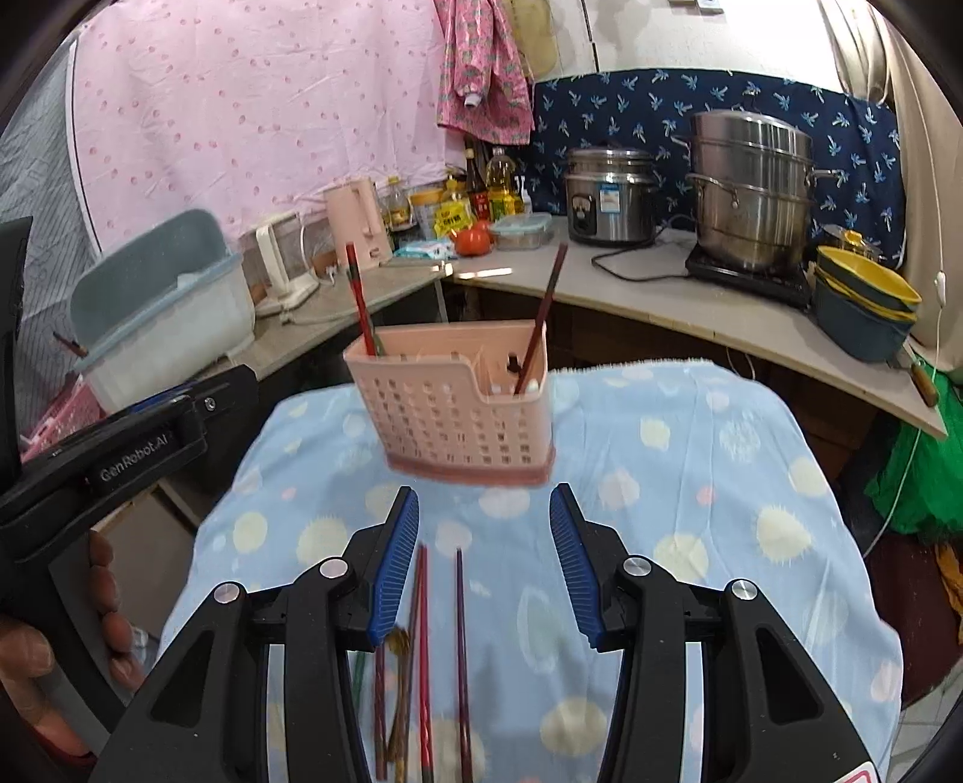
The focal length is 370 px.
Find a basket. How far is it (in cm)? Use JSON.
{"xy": [439, 420], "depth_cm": 34.1}
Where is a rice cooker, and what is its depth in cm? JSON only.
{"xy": [610, 183], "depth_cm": 73.8}
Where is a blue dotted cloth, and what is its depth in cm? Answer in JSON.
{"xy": [690, 458], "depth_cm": 34.0}
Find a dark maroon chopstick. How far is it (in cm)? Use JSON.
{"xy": [529, 352], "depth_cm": 32.8}
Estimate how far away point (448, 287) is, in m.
0.899
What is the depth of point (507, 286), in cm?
73.8
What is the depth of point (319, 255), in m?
0.927
